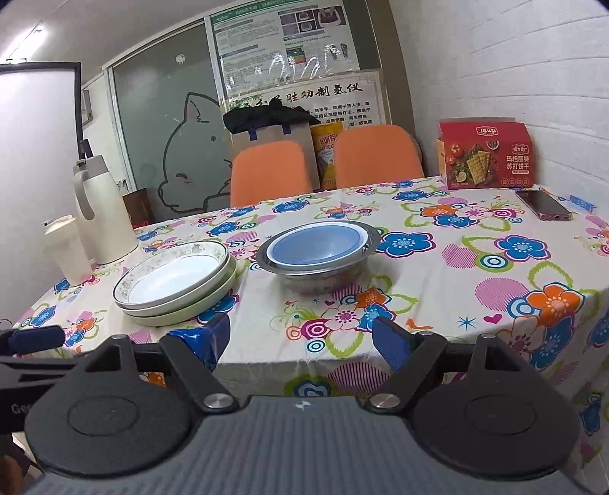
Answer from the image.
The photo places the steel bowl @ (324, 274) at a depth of two hundred seventy-seven millimetres.
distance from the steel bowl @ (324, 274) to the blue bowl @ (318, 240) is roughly ninety-six millimetres
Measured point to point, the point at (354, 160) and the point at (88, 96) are two thousand one hundred sixteen millimetres apart.
